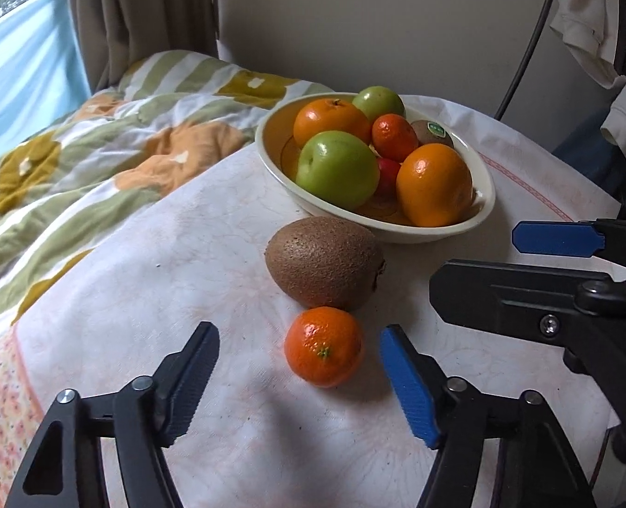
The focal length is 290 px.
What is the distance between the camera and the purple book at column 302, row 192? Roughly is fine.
This image doesn't seem to have a purple book in it.
Estimate how far from the lens the cream bowl at column 483, row 207 is. Roughly is fine.
It's roughly 7 inches from the lens.
is the spot at pixel column 376, row 169 closer than 3.9 inches to the camera
Return a boolean.
False
Which is farther from the spot the photo was taken from, the spot at pixel column 493, row 152 or the spot at pixel column 177, row 295?
The spot at pixel column 493, row 152, I'd say.
What distance separates the brown kiwi at column 324, row 268 from the camera? Roughly is fine.
5 inches from the camera.
Guess how far the small orange mandarin at column 324, row 345 is from the lens. Roughly is fine.
Roughly 4 inches from the viewpoint.
